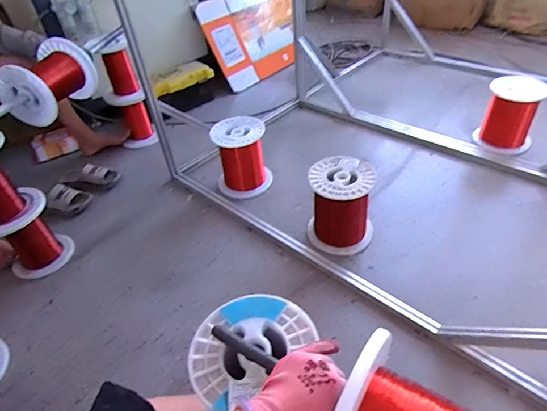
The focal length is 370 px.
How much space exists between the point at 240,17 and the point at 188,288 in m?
1.56

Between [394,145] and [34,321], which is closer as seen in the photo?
[34,321]

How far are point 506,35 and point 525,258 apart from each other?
1888 mm

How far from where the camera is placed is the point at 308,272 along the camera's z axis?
109.1 centimetres

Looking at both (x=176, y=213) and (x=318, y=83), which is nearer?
(x=176, y=213)

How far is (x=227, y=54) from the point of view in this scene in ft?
6.72

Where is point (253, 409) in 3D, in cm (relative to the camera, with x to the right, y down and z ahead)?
(-2.1, 21.3, 39.2)

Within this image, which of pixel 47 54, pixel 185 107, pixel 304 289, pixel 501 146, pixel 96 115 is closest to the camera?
pixel 304 289

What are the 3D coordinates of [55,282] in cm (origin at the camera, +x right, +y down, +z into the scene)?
(-69.2, 24.6, 118.8)

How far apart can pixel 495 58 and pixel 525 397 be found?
6.914 feet

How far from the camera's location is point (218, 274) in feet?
3.69

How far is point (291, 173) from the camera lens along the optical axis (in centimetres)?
144.9

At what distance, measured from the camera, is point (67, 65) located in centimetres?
126.9

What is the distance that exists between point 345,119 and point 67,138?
127.9 cm

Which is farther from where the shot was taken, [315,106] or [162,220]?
[315,106]

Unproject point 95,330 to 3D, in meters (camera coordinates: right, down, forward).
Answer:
(-0.492, 0.345, 1.033)

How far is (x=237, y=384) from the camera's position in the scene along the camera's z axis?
460mm

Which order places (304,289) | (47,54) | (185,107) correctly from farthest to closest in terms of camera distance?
(185,107)
(47,54)
(304,289)

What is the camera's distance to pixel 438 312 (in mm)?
1031

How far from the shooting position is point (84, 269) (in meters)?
1.23

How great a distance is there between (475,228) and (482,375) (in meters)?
0.52

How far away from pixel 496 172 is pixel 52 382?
1572 millimetres

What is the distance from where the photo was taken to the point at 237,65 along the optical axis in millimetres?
2117
